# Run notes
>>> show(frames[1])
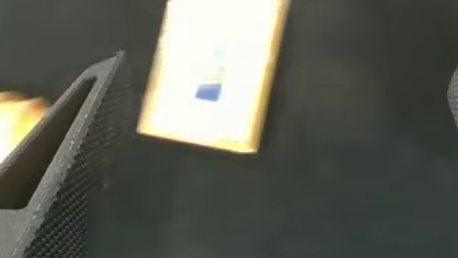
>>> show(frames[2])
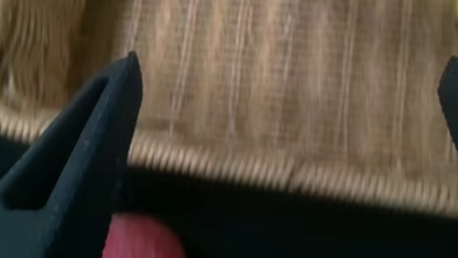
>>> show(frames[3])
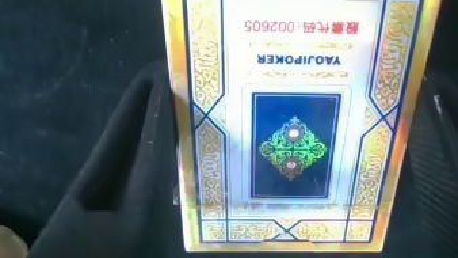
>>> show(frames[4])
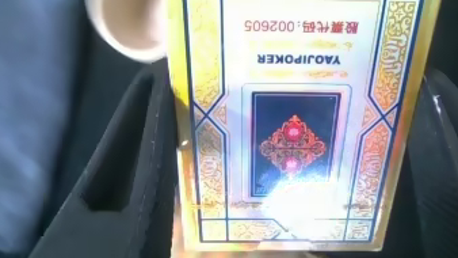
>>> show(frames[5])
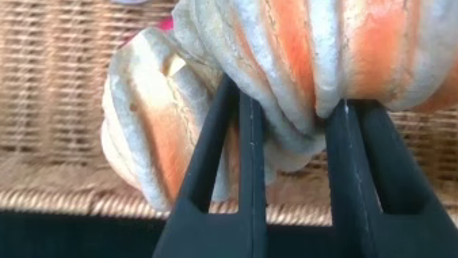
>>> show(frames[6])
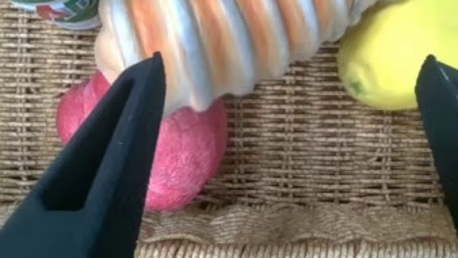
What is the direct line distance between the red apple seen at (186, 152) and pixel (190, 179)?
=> 14 mm
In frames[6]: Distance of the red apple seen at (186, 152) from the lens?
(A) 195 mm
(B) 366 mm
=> A
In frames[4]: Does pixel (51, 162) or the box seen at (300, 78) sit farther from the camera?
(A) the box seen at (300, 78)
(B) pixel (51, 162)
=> B
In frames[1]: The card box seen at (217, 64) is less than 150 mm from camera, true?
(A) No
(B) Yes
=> A
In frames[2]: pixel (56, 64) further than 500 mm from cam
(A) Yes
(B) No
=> B
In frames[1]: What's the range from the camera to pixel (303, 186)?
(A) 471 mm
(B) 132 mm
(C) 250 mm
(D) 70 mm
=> C
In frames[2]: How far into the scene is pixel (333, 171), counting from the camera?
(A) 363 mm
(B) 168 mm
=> B
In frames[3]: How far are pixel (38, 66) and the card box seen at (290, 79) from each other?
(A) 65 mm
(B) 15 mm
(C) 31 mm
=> A
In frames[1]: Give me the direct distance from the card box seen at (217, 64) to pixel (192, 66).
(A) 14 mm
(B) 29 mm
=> A
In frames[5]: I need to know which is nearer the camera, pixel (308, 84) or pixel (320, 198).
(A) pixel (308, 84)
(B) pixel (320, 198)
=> A
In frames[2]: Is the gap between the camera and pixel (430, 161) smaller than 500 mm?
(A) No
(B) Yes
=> B
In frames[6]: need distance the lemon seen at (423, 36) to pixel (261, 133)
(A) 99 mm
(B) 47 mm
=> A
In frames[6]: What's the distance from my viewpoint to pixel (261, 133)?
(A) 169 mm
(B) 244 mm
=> B
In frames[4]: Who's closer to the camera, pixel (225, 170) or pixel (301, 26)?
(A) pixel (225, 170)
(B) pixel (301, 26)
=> B
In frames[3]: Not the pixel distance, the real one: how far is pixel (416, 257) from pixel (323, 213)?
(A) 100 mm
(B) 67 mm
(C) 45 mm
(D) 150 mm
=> C
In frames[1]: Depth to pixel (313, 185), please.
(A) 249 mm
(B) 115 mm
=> A
